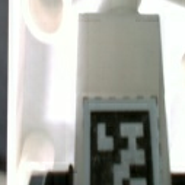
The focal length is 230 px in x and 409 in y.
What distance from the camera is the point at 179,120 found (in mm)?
223

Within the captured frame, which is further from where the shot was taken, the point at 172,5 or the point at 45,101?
the point at 45,101

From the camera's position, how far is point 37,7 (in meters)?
0.179

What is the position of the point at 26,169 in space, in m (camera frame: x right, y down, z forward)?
(-0.065, 0.043, 0.237)

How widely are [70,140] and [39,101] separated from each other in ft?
0.136

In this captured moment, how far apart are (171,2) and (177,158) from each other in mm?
107

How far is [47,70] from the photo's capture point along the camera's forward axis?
214 mm

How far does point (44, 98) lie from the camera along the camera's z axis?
226 mm

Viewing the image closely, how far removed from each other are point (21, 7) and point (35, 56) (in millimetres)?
43

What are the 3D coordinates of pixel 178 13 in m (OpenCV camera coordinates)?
(0.060, -0.031, 0.157)

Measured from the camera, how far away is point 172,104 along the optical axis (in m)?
0.222

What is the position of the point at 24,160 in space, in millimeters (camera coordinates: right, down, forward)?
(-68, 38, 237)

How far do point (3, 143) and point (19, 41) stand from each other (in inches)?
4.03

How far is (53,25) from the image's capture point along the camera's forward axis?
0.584 ft

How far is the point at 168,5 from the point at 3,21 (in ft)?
0.448

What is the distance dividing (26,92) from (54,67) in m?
0.032

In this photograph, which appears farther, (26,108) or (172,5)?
(26,108)

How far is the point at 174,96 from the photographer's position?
21.9 centimetres

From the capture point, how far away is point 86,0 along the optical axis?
18.6 cm

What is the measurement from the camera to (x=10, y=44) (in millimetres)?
173
